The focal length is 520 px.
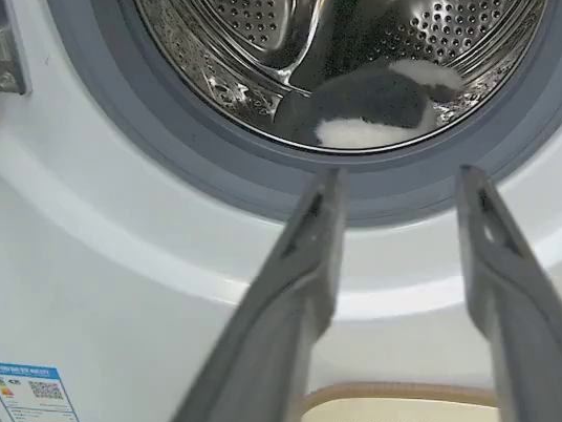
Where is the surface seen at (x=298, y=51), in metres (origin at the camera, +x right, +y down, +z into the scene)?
(0.019, -0.217, 0.705)

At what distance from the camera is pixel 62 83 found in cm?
36.0

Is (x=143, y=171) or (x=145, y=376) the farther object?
(x=145, y=376)

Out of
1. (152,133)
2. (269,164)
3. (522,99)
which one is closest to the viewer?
(522,99)

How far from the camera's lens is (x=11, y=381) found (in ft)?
1.778

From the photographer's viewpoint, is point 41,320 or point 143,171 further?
point 41,320

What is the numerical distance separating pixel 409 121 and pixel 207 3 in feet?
1.120

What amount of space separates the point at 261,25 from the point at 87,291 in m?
0.411

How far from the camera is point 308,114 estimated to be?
0.508 metres

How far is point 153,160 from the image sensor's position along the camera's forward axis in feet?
1.266

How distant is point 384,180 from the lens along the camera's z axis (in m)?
0.395

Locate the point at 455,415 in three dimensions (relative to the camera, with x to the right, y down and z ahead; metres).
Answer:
(0.156, 0.188, 0.467)

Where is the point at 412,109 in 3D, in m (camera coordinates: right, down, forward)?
(0.125, -0.099, 0.491)

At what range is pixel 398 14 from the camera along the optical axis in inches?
25.76

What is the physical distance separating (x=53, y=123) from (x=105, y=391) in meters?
0.271

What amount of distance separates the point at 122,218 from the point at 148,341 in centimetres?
11.8

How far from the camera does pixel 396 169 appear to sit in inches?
15.94

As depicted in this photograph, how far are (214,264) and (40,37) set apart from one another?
7.77 inches

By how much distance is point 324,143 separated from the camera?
0.477 m

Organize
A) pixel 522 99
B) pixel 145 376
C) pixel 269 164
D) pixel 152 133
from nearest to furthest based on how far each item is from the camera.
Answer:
1. pixel 522 99
2. pixel 152 133
3. pixel 269 164
4. pixel 145 376

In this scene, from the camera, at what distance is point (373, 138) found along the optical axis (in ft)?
1.537

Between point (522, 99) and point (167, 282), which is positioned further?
point (167, 282)

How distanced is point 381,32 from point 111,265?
0.450 metres
